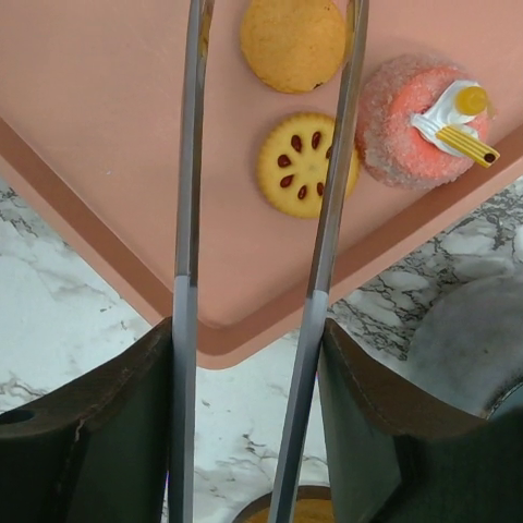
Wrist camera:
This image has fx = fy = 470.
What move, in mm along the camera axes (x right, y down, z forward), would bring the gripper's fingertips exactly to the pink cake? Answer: [62, -75, 30]
